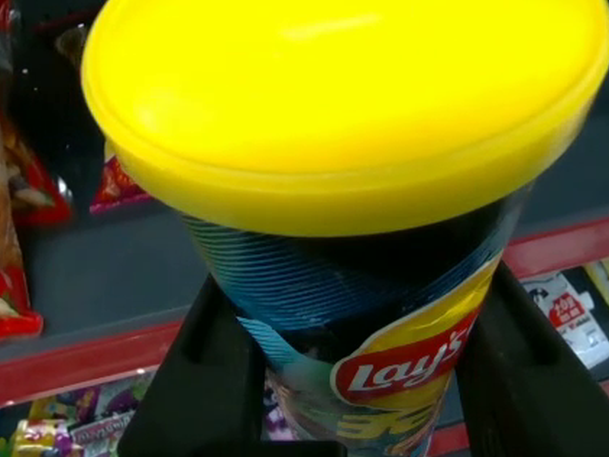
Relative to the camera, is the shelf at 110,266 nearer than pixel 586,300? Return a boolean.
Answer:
True
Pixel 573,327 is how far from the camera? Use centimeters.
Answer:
74.4 cm.
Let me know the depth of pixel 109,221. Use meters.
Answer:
0.487 m.
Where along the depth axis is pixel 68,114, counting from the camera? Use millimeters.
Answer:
551 mm.
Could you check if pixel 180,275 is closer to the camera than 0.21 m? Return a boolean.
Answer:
False
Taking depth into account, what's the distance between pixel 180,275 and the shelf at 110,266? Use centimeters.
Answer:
7.3 cm.
